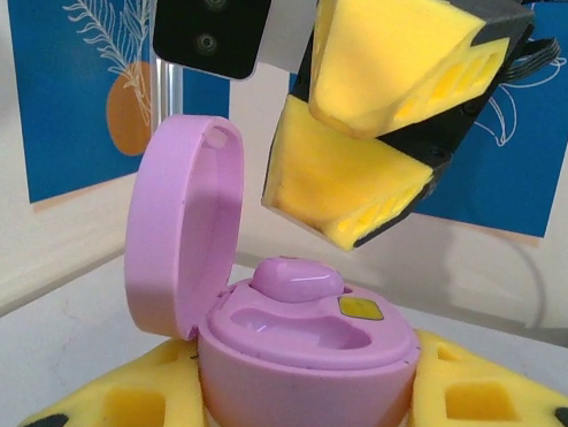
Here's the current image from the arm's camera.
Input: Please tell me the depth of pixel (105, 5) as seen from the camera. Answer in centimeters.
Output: 67.9
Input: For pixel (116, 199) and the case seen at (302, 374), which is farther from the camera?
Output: pixel (116, 199)
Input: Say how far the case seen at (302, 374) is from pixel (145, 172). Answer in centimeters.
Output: 3.6
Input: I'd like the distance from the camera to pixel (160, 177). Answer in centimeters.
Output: 6.5
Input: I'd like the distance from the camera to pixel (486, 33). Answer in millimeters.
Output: 99
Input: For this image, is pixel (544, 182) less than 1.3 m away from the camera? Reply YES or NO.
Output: YES.
